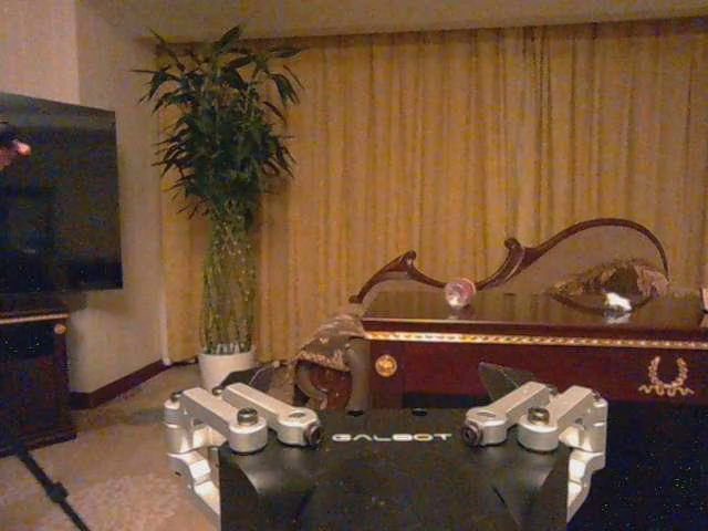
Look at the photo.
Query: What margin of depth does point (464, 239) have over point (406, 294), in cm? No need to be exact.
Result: 172 cm.
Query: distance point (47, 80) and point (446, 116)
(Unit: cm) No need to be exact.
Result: 236 cm.
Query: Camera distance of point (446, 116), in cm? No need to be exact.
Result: 290 cm.
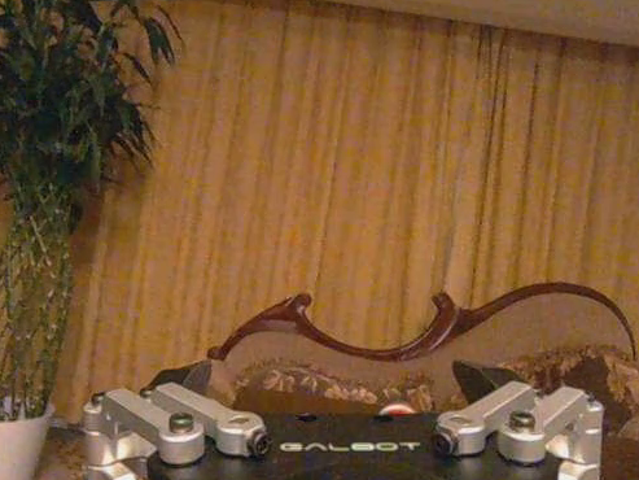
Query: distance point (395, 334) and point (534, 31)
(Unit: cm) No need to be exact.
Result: 171 cm.
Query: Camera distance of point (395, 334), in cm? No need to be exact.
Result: 257 cm.
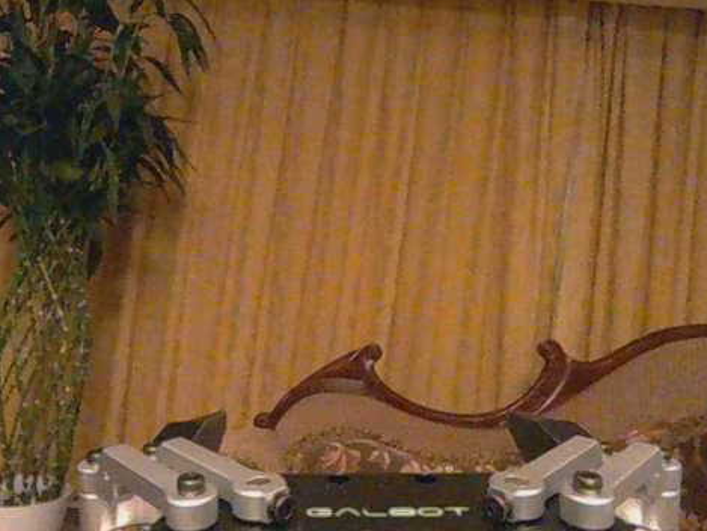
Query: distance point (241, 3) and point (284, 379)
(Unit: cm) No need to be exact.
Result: 158 cm.
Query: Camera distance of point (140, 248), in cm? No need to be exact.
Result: 244 cm.
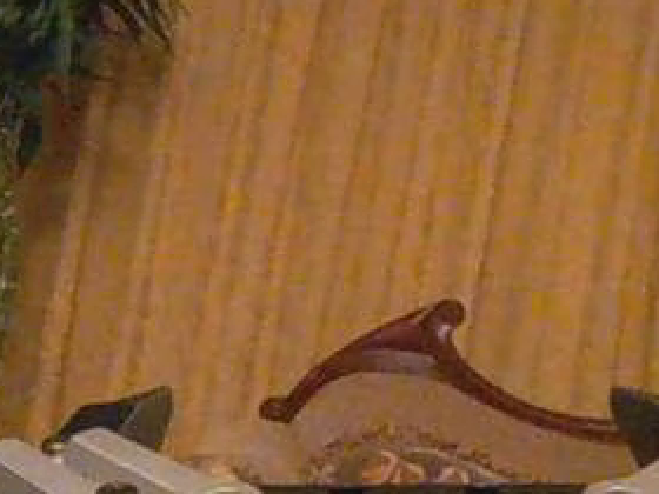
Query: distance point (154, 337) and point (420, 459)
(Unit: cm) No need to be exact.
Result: 109 cm.
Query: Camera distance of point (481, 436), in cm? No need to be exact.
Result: 179 cm.
